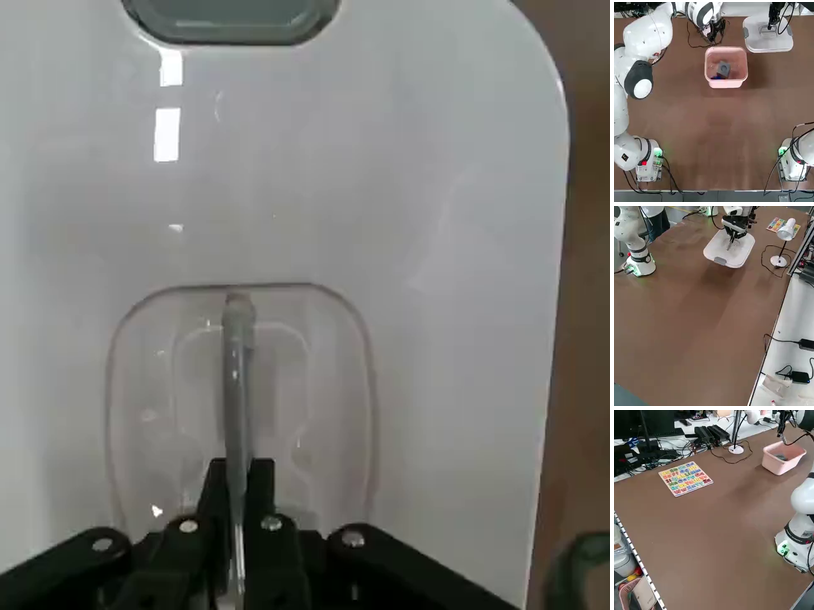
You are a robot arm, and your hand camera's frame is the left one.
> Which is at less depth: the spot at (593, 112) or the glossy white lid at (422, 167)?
the glossy white lid at (422, 167)
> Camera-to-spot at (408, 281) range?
6.4 inches
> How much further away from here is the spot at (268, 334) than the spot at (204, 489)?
1.4 inches
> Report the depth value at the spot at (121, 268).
5.9 inches
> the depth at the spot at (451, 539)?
7.4 inches
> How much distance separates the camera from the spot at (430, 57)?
5.9 inches
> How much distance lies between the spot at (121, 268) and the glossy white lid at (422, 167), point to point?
3.9 inches
